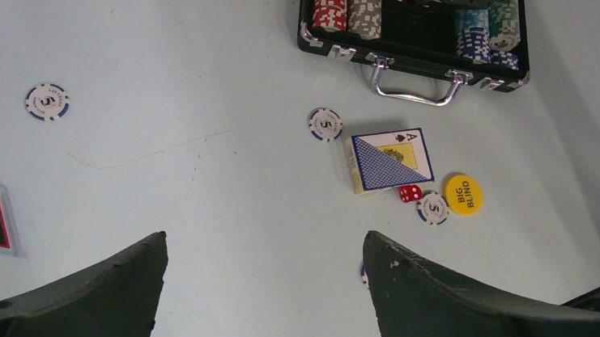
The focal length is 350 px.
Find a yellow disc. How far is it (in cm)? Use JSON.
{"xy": [463, 194], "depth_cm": 42.0}
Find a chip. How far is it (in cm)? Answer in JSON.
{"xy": [46, 103], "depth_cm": 35.5}
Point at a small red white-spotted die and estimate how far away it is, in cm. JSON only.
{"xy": [409, 191], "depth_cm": 40.6}
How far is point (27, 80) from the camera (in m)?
0.356
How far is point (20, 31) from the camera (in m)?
0.365
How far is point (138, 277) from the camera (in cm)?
11.5
